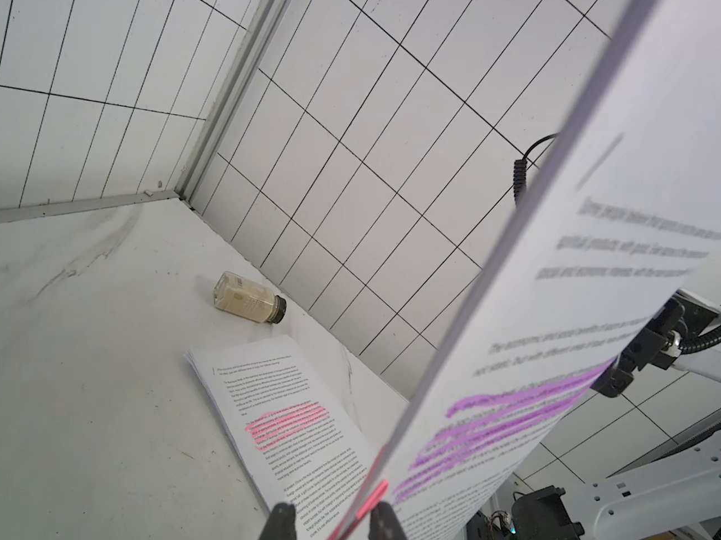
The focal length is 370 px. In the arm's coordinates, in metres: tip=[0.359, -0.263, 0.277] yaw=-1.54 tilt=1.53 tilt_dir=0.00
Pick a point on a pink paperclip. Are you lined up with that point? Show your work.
Pink paperclip: pixel (375, 495)
Where the gripper would land if it went straight down: (324, 517)
Error right in the image: about 0.006 m
Error up in the image: about 0.000 m
Image right, in the arm's axes = (cos(yaw), sin(yaw)) = (cos(-1.54), sin(-1.54)) = (0.031, -1.000)
Image up, in the arm's axes = (-sin(yaw), cos(yaw)) = (1.000, 0.031)
Move = error right * image right + error up * image up = 0.006 * (0.031, -1.000) + 0.000 * (1.000, 0.031) = (0.000, -0.006) m
Goal = tip + move = (0.359, -0.263) + (0.000, -0.006) = (0.359, -0.269) m
Distance to move = sqrt(0.000^2 + (-0.006)^2) = 0.006 m
Lined up (within 0.02 m)? 0.006 < 0.02, so yes
